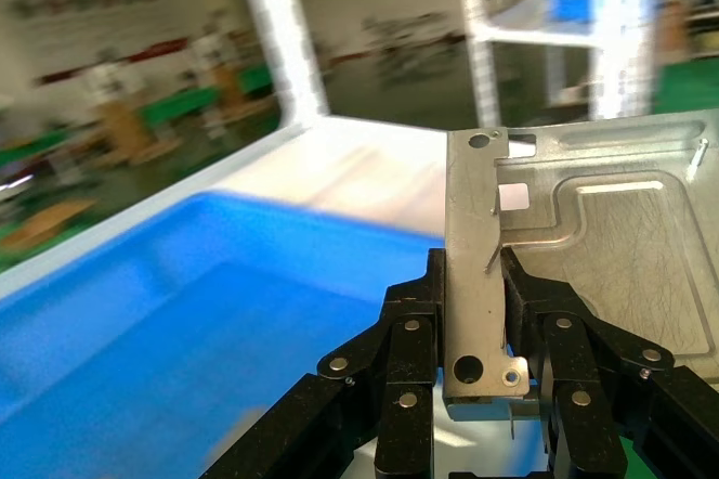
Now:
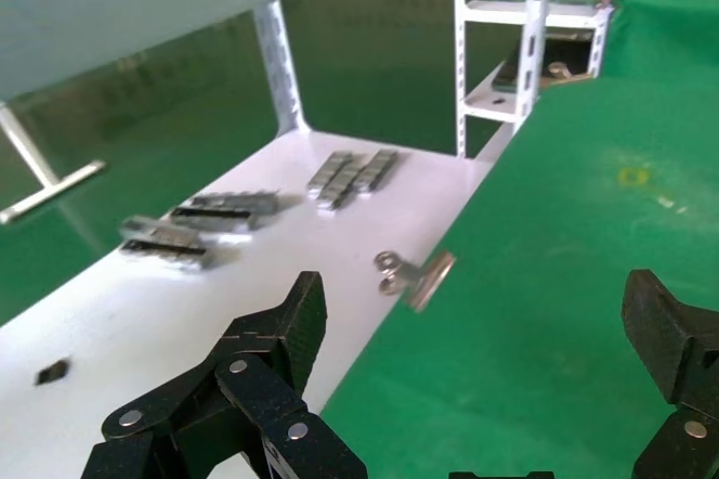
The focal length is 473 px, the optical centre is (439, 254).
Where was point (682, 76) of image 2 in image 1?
out of view
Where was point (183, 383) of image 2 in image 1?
on the gripper
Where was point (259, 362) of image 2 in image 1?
on the gripper
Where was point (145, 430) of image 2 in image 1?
on the gripper
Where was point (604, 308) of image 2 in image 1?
out of view
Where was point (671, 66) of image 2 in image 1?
out of view
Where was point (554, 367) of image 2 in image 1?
out of view
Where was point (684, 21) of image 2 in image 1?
out of view
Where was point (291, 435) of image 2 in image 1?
on the gripper
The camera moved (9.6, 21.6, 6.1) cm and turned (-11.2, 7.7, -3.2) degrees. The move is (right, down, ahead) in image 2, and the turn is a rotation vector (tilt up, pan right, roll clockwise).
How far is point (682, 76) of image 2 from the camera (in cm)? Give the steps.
In image 1: out of view, so can't triangulate
Depth by eye ~ 130.5 cm
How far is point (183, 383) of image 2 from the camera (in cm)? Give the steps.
In image 1: it moves with the camera, so can't triangulate
Depth by eye ~ 10.4 cm
